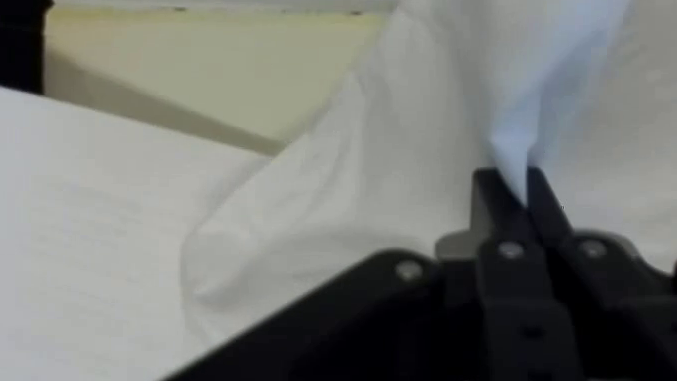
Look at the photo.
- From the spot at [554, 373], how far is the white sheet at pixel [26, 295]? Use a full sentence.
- The 3D distance between the spot at [554, 373] and the white sheet at pixel [26, 295] comes to 20.6 centimeters.
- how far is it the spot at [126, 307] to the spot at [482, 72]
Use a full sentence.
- From the spot at [126, 307] to the spot at [482, 72] it is 14.4 centimeters.
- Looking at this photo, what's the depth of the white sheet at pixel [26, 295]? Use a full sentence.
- The z-distance from the camera to the white sheet at pixel [26, 295] is 25.0 centimeters.
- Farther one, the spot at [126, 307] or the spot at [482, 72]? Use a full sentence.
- Given the spot at [126, 307] and the spot at [482, 72], the farther one from the lens is the spot at [126, 307].
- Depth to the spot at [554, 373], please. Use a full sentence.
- The estimated depth of the spot at [554, 373] from the camera is 9.0 centimeters.
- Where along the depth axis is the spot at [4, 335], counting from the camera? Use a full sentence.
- As far as I can tell, the spot at [4, 335] is 25.5 centimeters from the camera.
